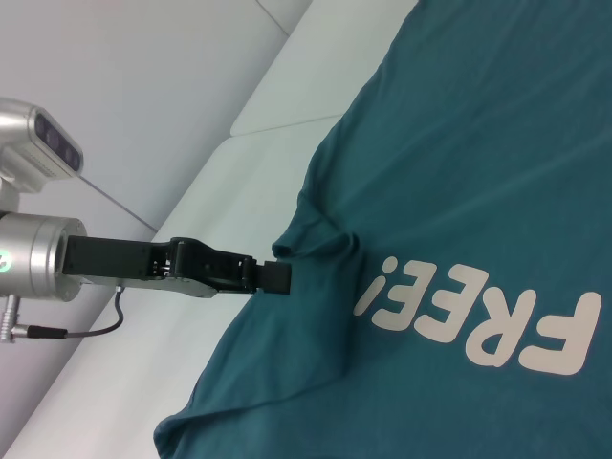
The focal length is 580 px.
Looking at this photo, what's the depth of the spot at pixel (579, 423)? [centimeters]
Roughly 26.2 cm.
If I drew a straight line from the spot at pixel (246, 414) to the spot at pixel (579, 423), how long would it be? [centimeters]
Roughly 24.5 cm.
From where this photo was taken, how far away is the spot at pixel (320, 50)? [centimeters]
Roughly 81.1 cm.
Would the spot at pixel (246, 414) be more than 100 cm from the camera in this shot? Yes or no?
No.
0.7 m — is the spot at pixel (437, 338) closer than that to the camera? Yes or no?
Yes.
